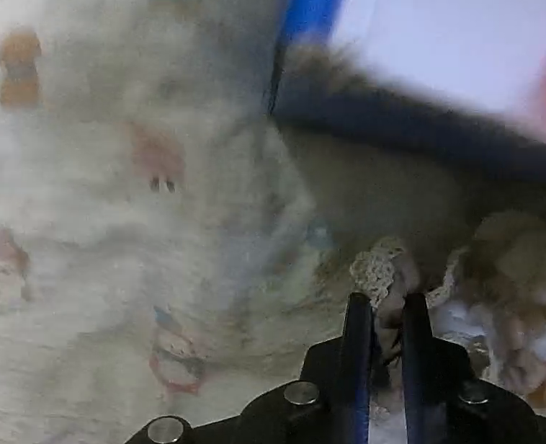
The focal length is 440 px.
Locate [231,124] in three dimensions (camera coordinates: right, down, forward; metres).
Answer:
(-0.014, -0.031, 0.143)

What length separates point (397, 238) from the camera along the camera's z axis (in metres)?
0.150

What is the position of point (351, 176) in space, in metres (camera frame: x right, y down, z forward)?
(0.026, -0.016, 0.149)

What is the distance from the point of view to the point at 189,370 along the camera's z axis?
0.147 meters

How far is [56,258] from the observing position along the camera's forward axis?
0.142 meters

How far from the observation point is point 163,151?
143mm

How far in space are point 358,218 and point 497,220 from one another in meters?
0.047

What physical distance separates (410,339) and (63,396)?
0.123 m

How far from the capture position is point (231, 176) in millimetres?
144

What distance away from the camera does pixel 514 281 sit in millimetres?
118

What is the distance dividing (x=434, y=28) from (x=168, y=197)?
0.115 metres

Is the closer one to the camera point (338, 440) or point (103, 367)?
point (338, 440)

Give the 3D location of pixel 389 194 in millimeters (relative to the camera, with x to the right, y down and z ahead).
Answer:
(40, -9, 150)

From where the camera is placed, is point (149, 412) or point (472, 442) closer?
point (472, 442)

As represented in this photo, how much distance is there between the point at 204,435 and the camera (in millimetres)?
76

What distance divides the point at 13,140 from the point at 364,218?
0.422ft

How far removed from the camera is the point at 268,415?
0.250 ft

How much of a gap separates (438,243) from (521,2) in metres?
0.109

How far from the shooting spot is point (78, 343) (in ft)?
0.468

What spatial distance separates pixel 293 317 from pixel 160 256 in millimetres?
48
